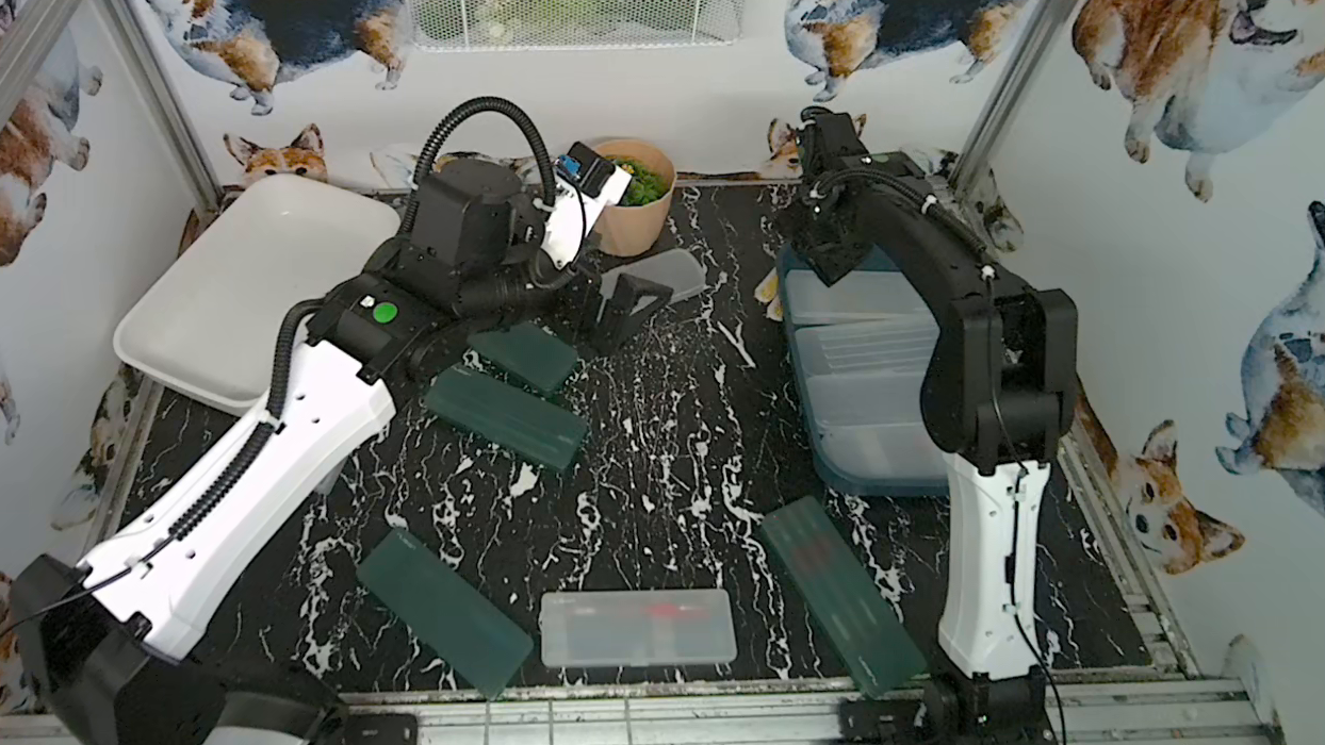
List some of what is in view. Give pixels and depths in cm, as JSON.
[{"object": "clear pencil case top", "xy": [679, 271], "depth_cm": 113.6}, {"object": "clear case with red pen", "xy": [673, 627], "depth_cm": 82.4}]
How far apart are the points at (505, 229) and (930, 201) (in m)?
0.389
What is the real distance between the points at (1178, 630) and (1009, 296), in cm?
57.0
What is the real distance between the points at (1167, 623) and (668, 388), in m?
0.592
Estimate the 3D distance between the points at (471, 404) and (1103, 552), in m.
0.741
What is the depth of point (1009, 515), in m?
0.624
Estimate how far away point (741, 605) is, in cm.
84.5
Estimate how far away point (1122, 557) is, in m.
0.909
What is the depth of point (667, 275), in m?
1.131
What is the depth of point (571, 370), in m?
1.026
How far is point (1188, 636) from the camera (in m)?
0.865
